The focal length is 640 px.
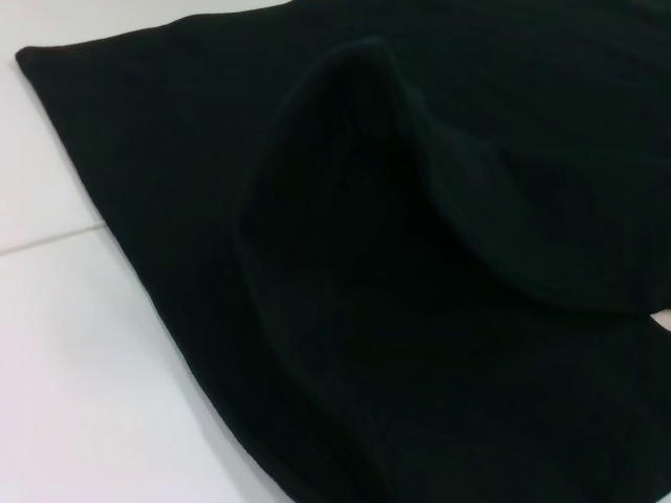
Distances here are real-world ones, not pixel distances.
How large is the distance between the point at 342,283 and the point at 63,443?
12.8 centimetres

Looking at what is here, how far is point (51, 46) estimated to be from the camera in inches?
16.71

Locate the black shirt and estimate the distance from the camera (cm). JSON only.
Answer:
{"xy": [418, 314], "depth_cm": 26.4}

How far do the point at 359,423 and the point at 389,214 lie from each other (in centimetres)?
9.9

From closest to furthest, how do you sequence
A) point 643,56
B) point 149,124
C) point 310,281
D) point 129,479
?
point 129,479 → point 310,281 → point 149,124 → point 643,56

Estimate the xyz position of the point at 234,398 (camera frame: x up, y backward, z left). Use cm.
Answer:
(-5.5, -24.3, 3.6)

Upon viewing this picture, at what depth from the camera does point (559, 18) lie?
524 millimetres

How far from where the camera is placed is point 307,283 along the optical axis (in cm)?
28.0

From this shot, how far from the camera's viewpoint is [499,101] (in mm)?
424

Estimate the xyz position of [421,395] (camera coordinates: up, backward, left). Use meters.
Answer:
(-0.056, -0.254, -0.037)

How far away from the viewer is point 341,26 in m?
0.480

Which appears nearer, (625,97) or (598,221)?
(598,221)

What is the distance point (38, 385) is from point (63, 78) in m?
0.223

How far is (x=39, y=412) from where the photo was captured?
0.764 ft

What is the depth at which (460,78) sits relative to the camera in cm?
44.4

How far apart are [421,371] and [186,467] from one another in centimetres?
10.0

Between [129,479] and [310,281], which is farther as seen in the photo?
[310,281]

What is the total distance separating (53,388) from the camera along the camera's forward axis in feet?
0.789
